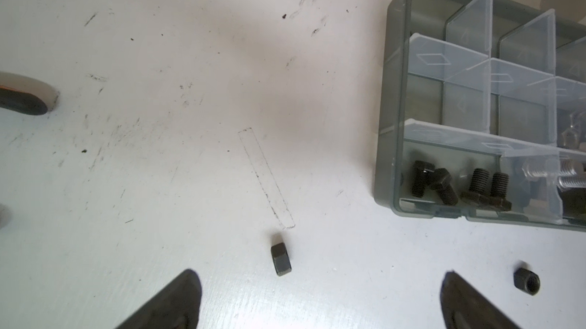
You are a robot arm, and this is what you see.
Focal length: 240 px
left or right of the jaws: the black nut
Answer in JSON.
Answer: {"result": "left"}
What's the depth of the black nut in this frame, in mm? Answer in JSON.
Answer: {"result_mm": 191}
